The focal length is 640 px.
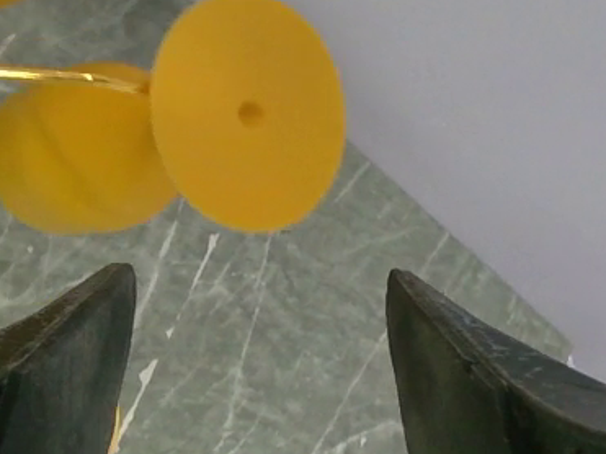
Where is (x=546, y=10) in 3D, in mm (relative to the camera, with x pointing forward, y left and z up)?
(388, -147, 131)

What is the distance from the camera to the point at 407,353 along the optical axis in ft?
0.429

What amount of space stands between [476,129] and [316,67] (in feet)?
1.167

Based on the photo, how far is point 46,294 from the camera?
0.452 meters

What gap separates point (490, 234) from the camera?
2.333ft

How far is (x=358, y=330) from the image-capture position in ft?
2.148

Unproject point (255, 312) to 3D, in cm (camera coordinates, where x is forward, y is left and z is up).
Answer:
(57.3, 4.3, -7.6)

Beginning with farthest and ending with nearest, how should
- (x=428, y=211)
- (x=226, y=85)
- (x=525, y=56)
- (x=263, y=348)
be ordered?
1. (x=428, y=211)
2. (x=263, y=348)
3. (x=525, y=56)
4. (x=226, y=85)

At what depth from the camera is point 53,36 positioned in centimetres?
45.3

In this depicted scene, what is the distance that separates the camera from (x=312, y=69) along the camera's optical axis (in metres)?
0.211

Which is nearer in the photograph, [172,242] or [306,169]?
[306,169]

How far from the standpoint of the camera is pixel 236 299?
0.559 metres

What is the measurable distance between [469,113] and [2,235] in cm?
36.8

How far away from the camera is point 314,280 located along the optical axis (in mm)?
617

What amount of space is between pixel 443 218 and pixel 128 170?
52.3cm

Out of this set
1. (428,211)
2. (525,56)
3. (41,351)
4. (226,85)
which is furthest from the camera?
(428,211)

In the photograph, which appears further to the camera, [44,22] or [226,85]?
[44,22]

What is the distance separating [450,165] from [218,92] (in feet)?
1.482

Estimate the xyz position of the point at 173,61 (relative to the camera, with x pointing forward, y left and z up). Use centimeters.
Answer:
(17.9, 3.7, 4.7)

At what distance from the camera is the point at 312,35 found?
209mm

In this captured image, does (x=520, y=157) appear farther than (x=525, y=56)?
Yes

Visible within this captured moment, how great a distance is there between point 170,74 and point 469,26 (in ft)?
1.004

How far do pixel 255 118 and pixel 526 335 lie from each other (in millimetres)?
741
